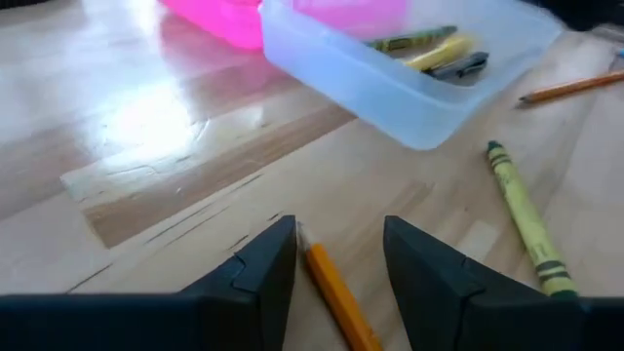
Hey, if someone wanted to slide the yellow-green crayon near (558, 287) so it lines up with the gripper, would they push it right or left in the photo? -> left
Relative to the yellow-green crayon near (558, 287), tell me if the orange pencil near (352, 312) is right or left in the image. -> left
